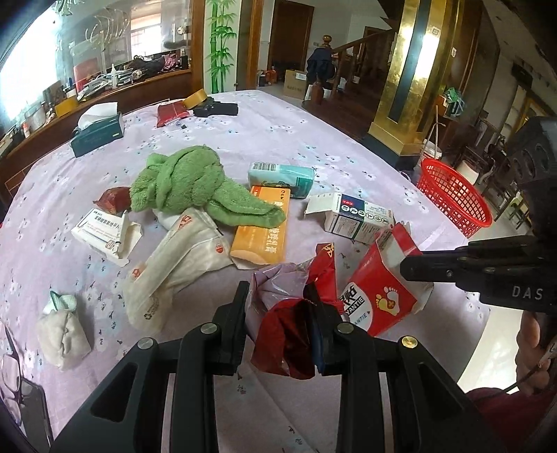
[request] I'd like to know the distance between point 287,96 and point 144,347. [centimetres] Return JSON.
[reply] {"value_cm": 392.3}
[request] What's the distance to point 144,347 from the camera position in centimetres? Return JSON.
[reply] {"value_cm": 6.1}
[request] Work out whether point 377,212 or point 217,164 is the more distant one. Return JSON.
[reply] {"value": "point 377,212"}
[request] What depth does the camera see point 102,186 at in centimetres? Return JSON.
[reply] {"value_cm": 27.1}
